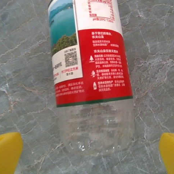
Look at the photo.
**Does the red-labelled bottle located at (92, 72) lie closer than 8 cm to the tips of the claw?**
Yes.

